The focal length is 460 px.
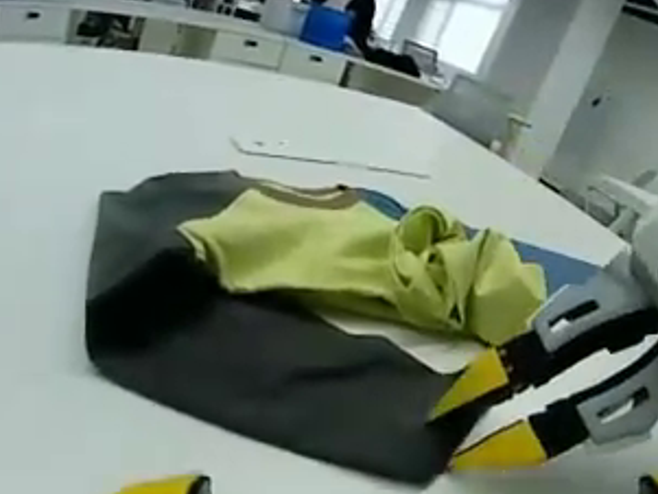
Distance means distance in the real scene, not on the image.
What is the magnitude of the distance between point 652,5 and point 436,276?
523.2 cm

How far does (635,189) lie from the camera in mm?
2166

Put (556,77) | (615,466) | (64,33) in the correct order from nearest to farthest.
(615,466), (64,33), (556,77)

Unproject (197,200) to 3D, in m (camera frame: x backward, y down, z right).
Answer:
(-0.352, -0.038, -0.103)

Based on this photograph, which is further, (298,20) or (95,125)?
(298,20)

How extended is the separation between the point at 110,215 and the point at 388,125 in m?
0.682

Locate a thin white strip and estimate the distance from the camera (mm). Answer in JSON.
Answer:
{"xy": [326, 165], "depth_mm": 552}

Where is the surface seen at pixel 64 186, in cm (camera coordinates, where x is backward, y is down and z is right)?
(-33.3, -5.3, -22.0)

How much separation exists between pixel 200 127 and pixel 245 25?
2.308 m

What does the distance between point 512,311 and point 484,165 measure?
633 mm

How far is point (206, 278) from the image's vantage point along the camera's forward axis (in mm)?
261

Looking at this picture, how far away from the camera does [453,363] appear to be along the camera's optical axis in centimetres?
27.8

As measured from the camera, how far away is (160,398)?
0.648 feet

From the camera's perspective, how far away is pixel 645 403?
6.28 inches

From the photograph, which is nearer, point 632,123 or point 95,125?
point 95,125

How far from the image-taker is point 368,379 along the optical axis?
241mm

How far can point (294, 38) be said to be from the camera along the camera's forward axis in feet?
8.303

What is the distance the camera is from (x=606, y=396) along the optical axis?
0.171m
